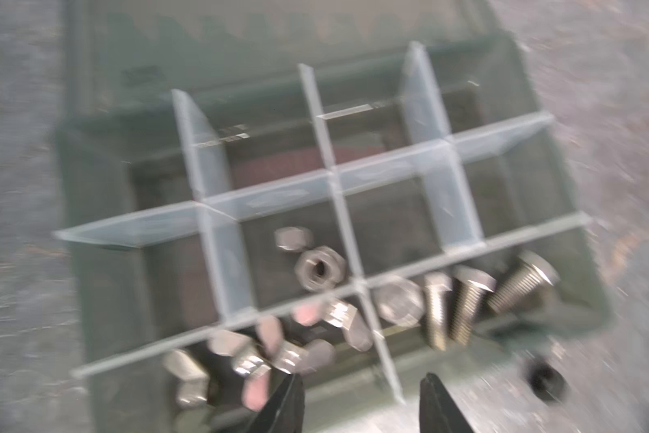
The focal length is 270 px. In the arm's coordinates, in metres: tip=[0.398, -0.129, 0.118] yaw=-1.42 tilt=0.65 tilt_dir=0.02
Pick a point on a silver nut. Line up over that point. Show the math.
Silver nut: at (293, 238)
Going straight down, the gripper lands at: (342, 339)
Gap right in the picture ~ -0.034 m
Gap up in the picture ~ 0.064 m
Picture right, in the arm's axes = (cos(yaw), sin(yaw)) = (cos(-1.42), sin(-1.42)) = (0.150, -0.989)
Picture up, in the arm's axes = (-sin(yaw), cos(yaw)) = (0.989, 0.150)
Move = gap right * picture right + gap up * picture up = -0.034 * (0.150, -0.989) + 0.064 * (0.989, 0.150) = (0.058, 0.043) m
Target = tip + move = (0.398, -0.129) + (0.058, 0.043) = (0.456, -0.086) m
Distance to move = sqrt(0.058**2 + 0.043**2) = 0.072 m
Lined up to begin with (within 0.02 m)? 0.072 >= 0.02, so no
